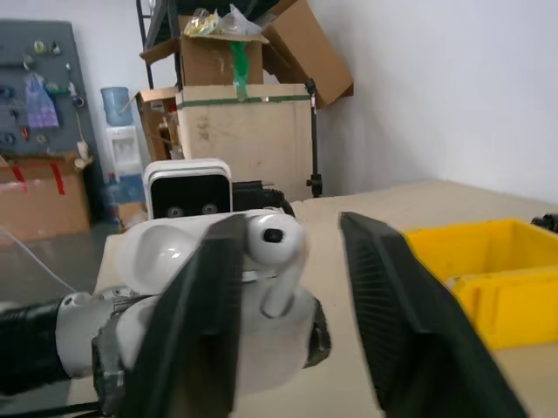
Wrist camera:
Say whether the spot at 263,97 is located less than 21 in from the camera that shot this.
no
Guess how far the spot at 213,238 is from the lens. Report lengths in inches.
3.1 in, roughly.
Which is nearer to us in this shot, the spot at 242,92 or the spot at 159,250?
The closer one is the spot at 159,250.
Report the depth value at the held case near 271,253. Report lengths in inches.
3.7 in or so.
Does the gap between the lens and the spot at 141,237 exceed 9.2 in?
no
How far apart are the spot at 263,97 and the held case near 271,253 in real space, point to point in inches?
Approximately 38.2 in.
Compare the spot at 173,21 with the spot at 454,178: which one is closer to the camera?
The spot at 454,178 is nearer.
